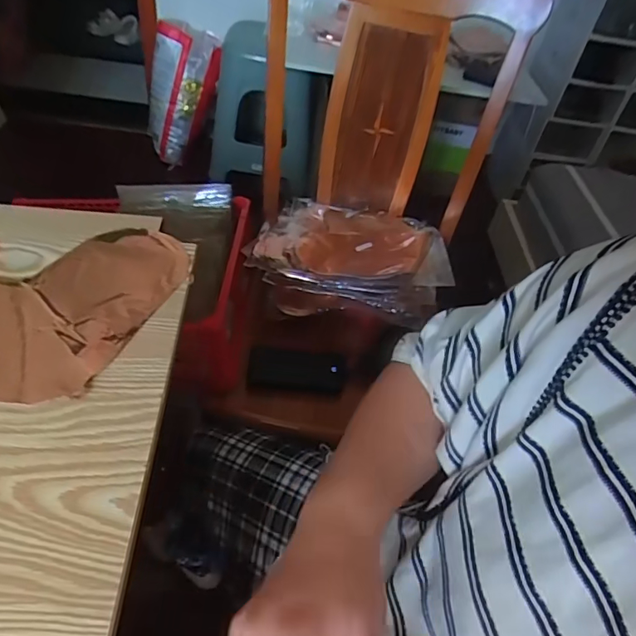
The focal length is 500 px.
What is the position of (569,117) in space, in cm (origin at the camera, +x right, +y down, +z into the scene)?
(111.6, -88.8, 221.9)

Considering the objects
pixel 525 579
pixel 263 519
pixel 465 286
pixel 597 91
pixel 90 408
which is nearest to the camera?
pixel 525 579

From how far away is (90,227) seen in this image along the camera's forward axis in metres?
0.53

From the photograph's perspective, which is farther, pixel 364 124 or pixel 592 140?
pixel 592 140

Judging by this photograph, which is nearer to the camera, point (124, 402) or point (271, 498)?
point (124, 402)

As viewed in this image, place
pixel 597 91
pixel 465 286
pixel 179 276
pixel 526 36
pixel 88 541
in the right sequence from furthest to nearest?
1. pixel 597 91
2. pixel 465 286
3. pixel 526 36
4. pixel 179 276
5. pixel 88 541

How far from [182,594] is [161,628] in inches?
2.64

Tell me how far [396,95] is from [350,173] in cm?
19.6

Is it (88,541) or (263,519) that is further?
(263,519)

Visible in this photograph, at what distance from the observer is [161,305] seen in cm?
46.6

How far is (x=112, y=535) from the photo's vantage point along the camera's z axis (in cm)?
32.2

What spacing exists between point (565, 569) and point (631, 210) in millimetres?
1735

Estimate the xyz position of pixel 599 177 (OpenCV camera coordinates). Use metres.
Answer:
(0.942, -0.472, 1.679)

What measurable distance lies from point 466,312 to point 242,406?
0.48 meters

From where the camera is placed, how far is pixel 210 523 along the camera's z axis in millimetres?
602

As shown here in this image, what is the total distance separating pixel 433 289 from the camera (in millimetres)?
855

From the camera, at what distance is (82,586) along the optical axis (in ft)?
0.99

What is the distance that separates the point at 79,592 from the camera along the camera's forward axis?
11.77 inches

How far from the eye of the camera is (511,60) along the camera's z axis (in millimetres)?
899

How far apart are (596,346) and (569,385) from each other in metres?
0.02

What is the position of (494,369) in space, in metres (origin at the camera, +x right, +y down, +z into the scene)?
(0.104, 0.031, 0.296)

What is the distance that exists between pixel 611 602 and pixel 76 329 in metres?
0.41

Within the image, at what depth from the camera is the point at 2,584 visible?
298 millimetres
